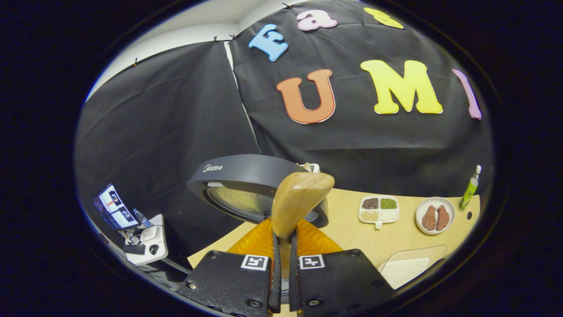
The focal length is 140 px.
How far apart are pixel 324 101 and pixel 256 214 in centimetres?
57.5

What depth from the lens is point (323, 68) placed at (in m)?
0.49

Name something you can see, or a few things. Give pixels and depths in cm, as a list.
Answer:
- wooden spoon (297,202): 8.5 cm

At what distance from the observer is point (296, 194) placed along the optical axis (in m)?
0.08

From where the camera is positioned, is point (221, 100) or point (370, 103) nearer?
point (370, 103)

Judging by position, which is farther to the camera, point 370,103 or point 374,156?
point 374,156

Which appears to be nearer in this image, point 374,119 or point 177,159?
point 374,119

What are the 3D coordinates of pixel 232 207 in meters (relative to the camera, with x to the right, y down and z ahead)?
(-0.093, 0.098, 0.245)

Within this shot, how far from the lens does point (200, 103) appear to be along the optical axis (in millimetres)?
829

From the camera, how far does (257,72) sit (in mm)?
633

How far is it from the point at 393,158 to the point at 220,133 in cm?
102.1

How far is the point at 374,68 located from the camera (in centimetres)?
37.0

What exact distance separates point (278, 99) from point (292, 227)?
71.4cm

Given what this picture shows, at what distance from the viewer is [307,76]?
0.55 m

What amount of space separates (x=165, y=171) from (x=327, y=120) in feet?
3.55

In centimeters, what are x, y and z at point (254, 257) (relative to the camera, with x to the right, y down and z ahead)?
(-1.6, 6.3, 6.3)

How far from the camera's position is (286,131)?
729mm

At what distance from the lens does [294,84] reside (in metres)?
0.59
